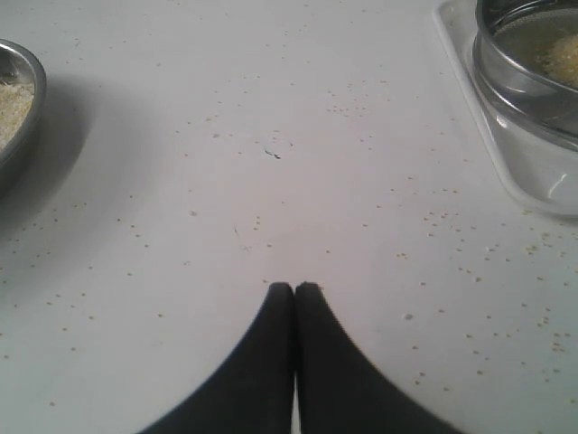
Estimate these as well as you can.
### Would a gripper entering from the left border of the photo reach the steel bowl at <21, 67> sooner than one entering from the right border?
Yes.

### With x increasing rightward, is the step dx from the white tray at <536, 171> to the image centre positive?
No.

